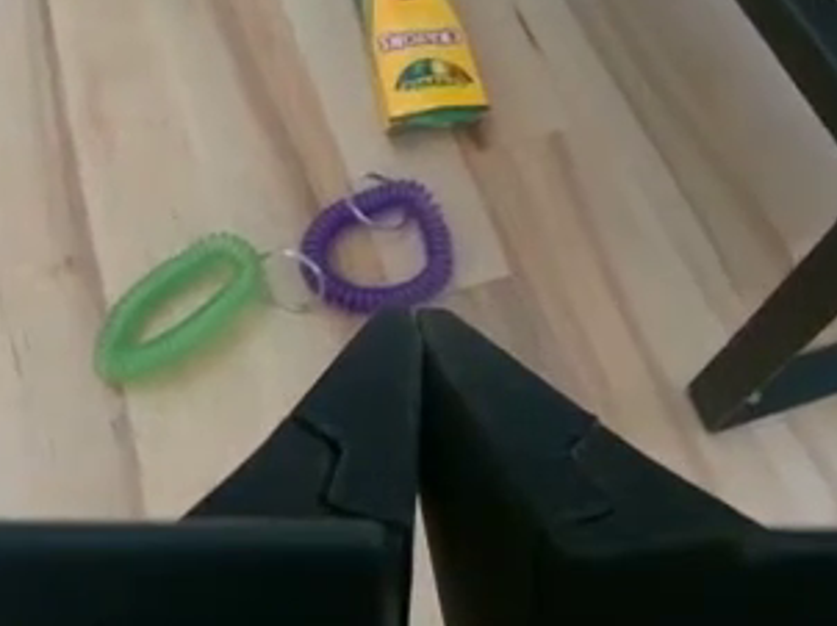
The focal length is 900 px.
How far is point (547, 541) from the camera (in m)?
0.058
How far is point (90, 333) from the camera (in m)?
0.294
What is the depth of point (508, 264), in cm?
30.9
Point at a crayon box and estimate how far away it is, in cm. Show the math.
Pixel: (414, 29)
Endpoints: (366, 38), (458, 17)
Apparent size = √((458 - 366)² + (38 - 17)²) = 94 px
Real size ≈ 3.7 cm
Depth = focal length × real size / apparent size = 900 × 3.7 / 94 = 35.4 cm
